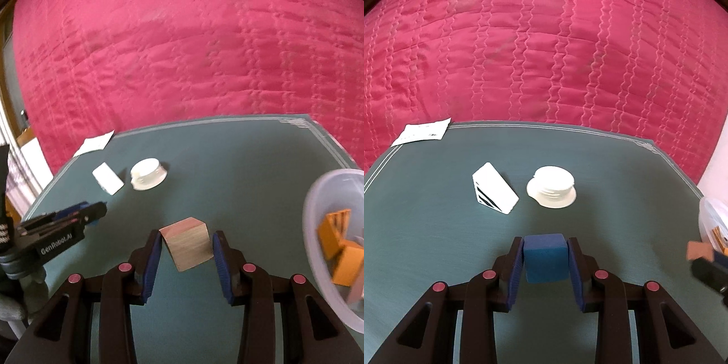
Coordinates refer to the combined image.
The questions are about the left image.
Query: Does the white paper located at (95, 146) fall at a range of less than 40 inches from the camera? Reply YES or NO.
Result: YES
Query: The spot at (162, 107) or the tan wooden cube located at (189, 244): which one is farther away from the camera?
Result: the spot at (162, 107)
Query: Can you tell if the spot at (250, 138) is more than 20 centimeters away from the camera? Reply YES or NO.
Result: YES
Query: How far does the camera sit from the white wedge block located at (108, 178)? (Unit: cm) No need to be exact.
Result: 30 centimeters
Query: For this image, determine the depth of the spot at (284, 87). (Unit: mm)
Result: 375 millimeters
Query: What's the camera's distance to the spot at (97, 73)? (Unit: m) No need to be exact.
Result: 0.45 meters
